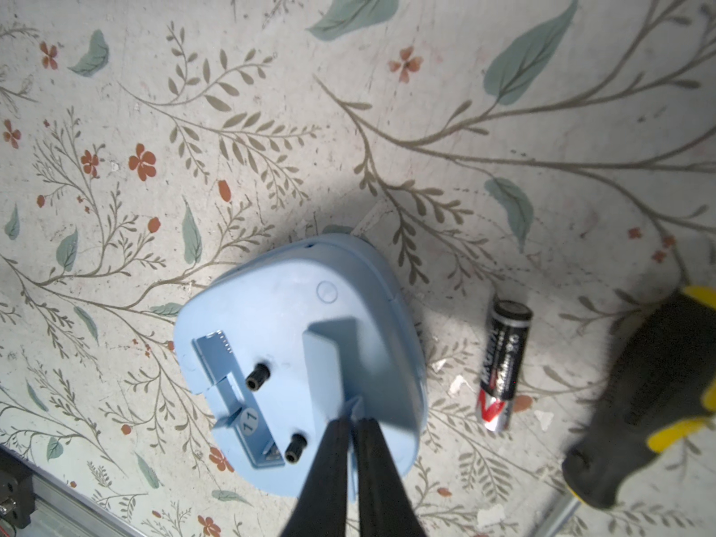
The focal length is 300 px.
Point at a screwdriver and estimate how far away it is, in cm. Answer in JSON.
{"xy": [684, 366], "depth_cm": 8.8}
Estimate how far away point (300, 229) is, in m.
0.137
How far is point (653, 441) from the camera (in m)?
0.097
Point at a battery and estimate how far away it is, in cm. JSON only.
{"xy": [510, 314], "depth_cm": 10.9}
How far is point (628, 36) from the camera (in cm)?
9.1
